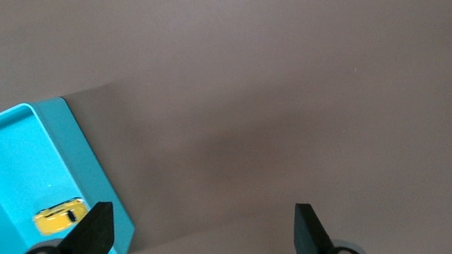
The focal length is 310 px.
Along the direction of approach, how far does the bin at (88, 161) lie ahead of the tips? Use a full sentence. -> Counting only the direction the gripper points, the bin at (88, 161) is ahead of the jaw tips by 37.1 cm.
What direction, left or right, puts the gripper in line with the bin at (88, 161)? Use a full sentence. -> To line up with the bin at (88, 161), the gripper must shift left.
